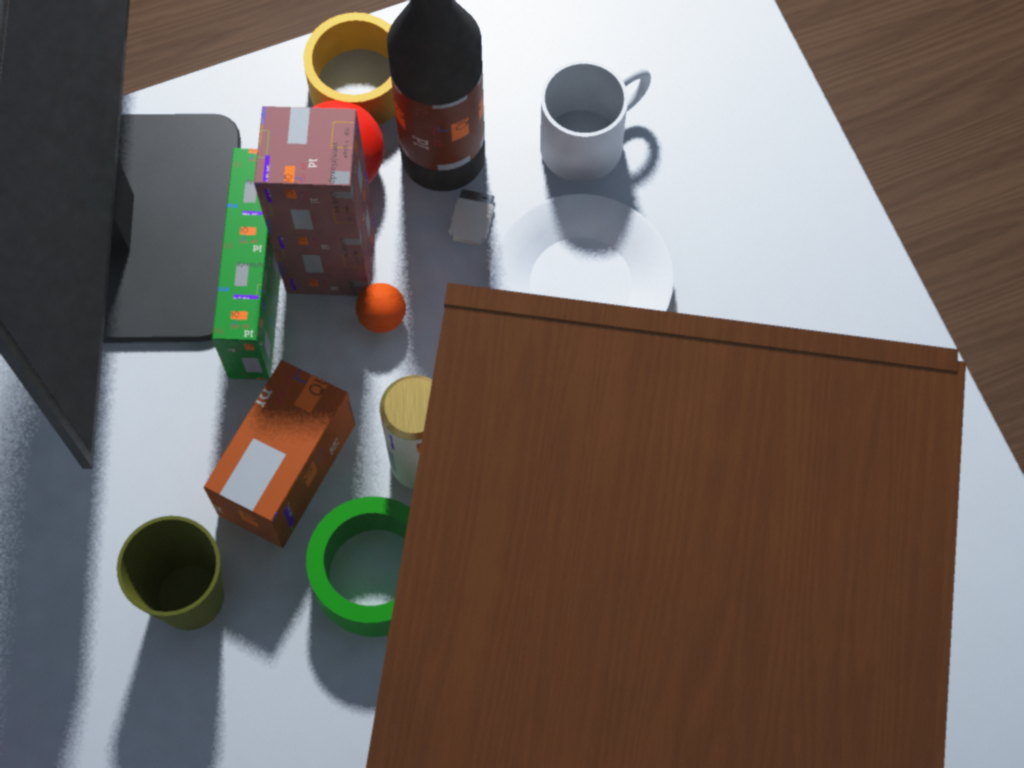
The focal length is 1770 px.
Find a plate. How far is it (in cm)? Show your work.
Pixel: (584, 254)
Endpoints: (501, 236), (670, 258)
Size in the image = √((670 − 501)² + (258 − 236)²) = 170 px
Real size ≈ 14.7 cm
Distance = focal length × real size ÷ size in the image = 1770 × 14.7 ÷ 170 = 153.1 cm
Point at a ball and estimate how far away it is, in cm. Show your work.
Pixel: (380, 307)
Endpoints: (355, 308), (405, 308)
Size in the image = 405 − 355 = 50 px
Real size ≈ 4.2 cm
Distance = focal length × real size ÷ size in the image = 1770 × 4.2 ÷ 50 = 148.7 cm
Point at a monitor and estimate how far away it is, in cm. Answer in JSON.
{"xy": [91, 195], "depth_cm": 135.5}
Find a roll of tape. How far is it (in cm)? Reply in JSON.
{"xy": [342, 41], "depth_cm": 160.6}
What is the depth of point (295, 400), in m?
1.417
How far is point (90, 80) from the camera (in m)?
1.356
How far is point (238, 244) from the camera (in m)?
1.455
